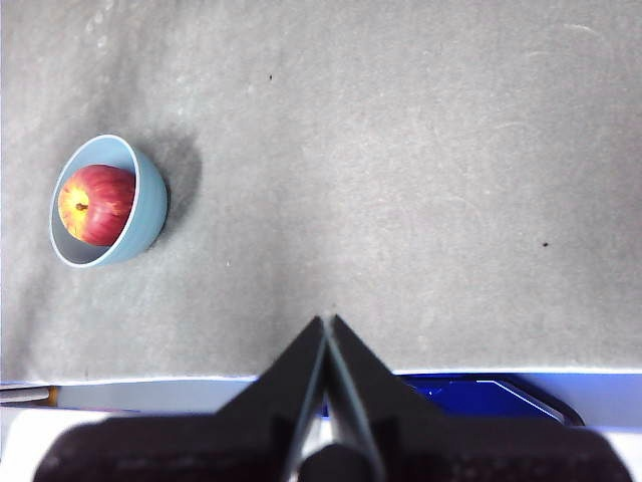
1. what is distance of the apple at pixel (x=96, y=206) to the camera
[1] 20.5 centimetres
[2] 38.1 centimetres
2
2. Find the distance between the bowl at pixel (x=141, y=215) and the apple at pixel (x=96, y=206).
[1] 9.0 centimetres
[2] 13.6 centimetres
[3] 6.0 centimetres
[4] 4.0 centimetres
4
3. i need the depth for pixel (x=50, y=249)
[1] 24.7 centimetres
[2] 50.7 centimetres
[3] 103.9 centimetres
2
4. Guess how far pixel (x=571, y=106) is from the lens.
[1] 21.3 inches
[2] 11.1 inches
2
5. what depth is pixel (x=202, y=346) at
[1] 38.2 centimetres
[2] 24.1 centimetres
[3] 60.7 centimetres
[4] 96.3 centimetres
1
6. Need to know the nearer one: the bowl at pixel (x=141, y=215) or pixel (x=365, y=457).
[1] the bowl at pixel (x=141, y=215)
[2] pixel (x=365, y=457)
2
